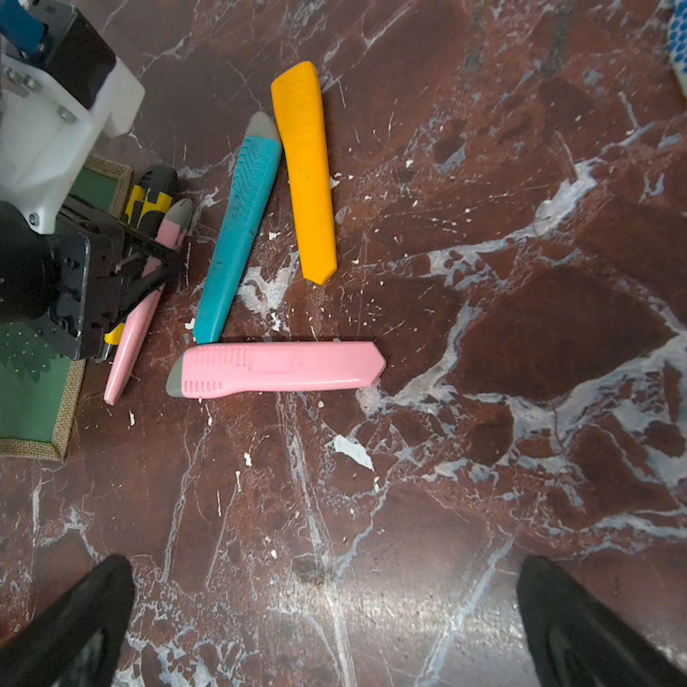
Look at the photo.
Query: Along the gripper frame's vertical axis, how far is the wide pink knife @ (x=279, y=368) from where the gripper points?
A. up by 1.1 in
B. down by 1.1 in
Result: B. down by 1.1 in
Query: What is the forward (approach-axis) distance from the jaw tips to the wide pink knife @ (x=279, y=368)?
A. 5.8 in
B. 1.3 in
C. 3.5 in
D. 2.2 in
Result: A. 5.8 in
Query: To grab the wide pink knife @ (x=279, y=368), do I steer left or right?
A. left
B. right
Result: A. left
